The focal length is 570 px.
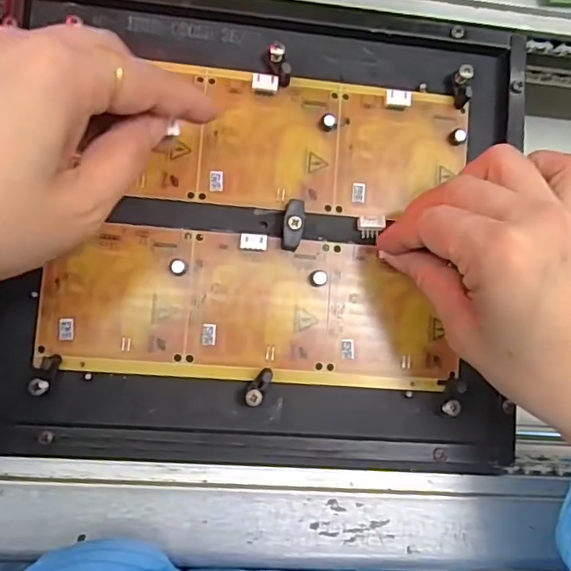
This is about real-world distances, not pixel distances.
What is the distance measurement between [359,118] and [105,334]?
0.566 feet

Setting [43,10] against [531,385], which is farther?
[43,10]

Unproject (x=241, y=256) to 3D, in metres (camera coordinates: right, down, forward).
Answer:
(-0.023, -0.015, 0.294)

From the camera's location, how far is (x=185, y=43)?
29.7 cm

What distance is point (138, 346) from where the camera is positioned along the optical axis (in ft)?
0.932

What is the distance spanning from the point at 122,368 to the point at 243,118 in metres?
0.141

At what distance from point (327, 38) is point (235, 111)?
0.214ft

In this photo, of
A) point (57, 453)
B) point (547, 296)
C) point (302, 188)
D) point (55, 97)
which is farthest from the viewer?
point (302, 188)

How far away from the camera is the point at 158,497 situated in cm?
27.1

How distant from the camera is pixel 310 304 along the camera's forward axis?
29.7 centimetres

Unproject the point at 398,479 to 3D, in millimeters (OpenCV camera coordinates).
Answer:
(57, 98, 291)

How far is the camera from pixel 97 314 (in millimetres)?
283

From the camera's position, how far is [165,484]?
0.913ft

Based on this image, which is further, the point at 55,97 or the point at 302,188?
the point at 302,188

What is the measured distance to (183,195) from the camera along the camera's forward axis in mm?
293

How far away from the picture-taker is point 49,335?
28.0cm

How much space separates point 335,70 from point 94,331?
18.5cm

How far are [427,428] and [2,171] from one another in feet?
0.756

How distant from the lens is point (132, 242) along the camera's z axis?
288 mm

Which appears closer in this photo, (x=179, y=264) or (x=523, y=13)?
(x=179, y=264)

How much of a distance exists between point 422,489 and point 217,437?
10.7cm

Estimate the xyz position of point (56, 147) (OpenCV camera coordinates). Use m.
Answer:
(-0.071, -0.043, 0.177)

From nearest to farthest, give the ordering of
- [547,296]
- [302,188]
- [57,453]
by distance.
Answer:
[547,296] < [57,453] < [302,188]
